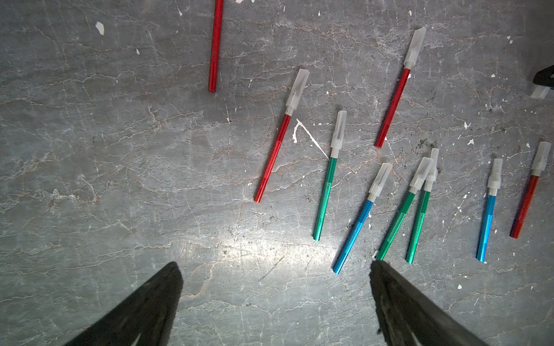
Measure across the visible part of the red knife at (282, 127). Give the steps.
True size ~ 14.3 cm
Endpoints: (255, 201), (305, 69)
Size in pixels = sqrt((305 - 255)**2 + (201 - 69)**2) = 141 px
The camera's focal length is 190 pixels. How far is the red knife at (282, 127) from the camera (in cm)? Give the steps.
Distance = focal length * true size / size in pixels = 190 * 14.3 / 141 = 19.3 cm
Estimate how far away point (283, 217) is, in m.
0.225
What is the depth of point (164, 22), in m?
0.184
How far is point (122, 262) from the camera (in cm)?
19.6
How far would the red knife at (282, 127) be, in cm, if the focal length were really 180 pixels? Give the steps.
Distance = focal length * true size / size in pixels = 180 * 14.3 / 141 = 18.3 cm
